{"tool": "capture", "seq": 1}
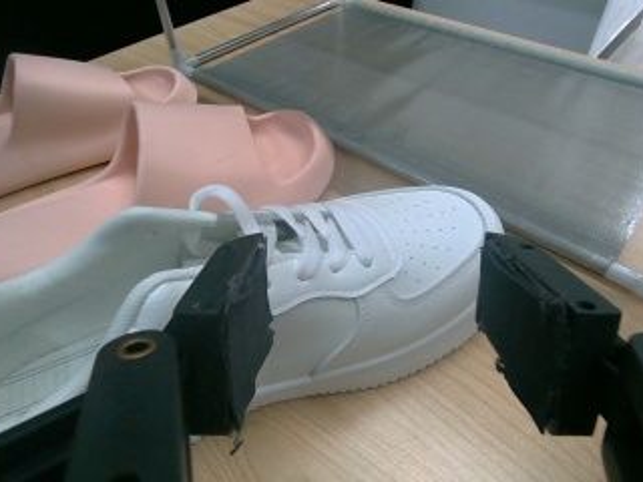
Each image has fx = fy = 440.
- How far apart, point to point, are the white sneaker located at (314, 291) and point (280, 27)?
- 18 inches.
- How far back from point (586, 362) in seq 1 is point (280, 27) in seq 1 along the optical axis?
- 19 inches.
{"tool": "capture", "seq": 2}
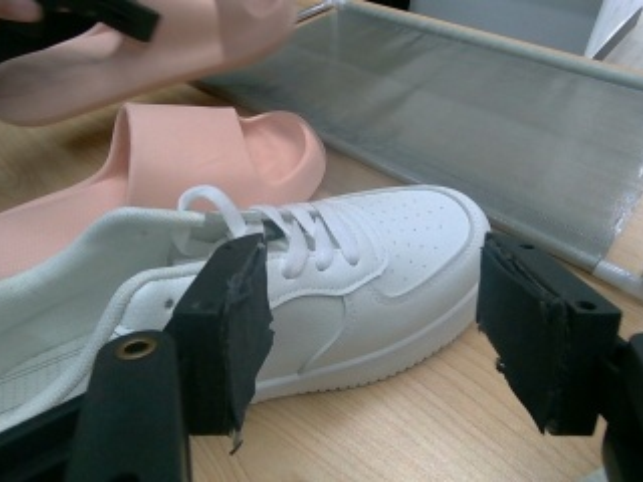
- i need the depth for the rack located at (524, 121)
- 15 inches.
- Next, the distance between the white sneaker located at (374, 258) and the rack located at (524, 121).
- 10 inches.
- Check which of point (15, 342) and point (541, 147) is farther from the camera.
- Point (541, 147).
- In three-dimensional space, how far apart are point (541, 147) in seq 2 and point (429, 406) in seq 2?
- 9 inches.
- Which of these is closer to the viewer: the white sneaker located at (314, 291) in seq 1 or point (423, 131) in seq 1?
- The white sneaker located at (314, 291) in seq 1.
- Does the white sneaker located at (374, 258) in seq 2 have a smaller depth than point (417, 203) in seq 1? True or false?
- True.
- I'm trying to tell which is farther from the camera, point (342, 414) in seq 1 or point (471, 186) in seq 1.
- Point (471, 186) in seq 1.
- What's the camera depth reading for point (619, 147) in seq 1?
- 13 inches.
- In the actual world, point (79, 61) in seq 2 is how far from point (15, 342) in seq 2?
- 9 inches.
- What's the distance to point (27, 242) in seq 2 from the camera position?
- 11 inches.
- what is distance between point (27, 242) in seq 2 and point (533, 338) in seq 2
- 12 inches.
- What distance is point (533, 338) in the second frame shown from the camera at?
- 3 inches.
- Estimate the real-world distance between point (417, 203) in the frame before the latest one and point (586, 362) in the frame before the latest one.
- 6 inches.
